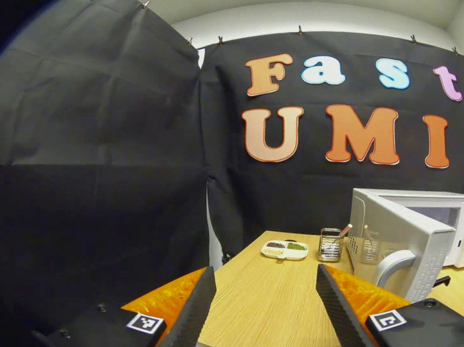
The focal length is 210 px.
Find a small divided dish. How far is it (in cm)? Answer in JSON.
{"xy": [286, 249], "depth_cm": 69.2}
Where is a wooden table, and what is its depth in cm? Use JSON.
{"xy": [261, 313], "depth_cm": 32.8}
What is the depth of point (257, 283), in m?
0.456
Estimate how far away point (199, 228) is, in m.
1.070
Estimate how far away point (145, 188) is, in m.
0.698
